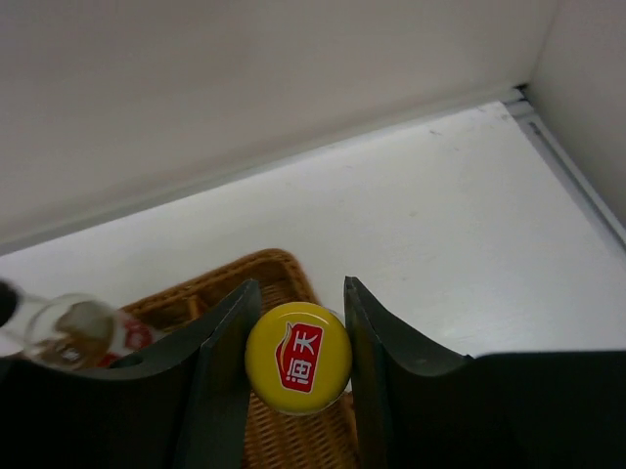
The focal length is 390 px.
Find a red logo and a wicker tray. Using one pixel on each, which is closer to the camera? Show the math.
Red logo: at (298, 349), depth: about 10.4 cm
Wicker tray: at (320, 440), depth: about 37.9 cm
Comparison: 10.4 < 37.9
Closer: red logo
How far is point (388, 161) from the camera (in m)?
0.54
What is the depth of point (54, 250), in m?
0.56
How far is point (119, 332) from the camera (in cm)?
31.1
